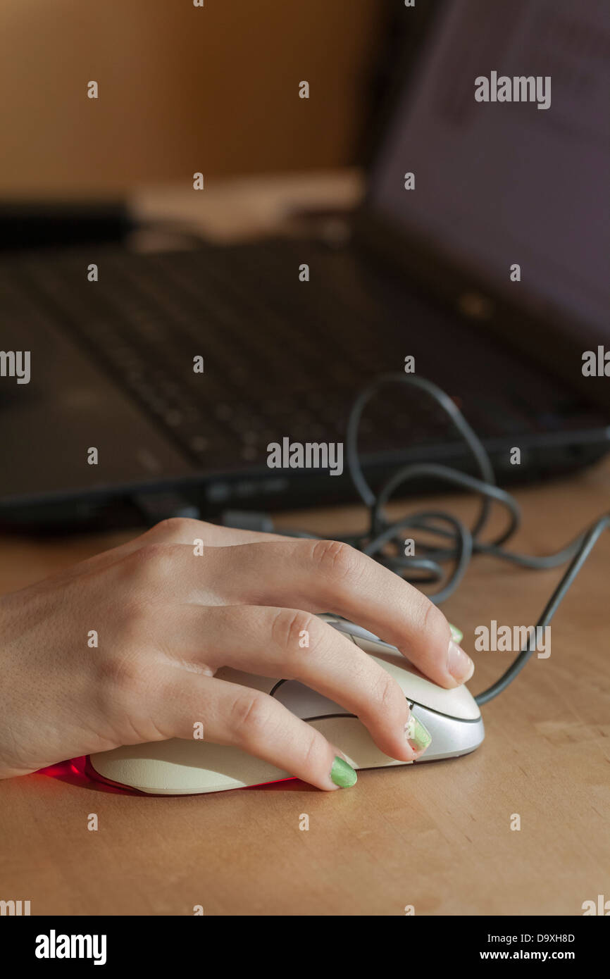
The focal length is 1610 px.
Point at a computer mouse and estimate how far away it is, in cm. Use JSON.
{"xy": [308, 706], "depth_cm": 47.1}
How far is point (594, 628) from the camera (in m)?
0.562
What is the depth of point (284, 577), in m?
0.473
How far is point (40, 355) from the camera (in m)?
0.706
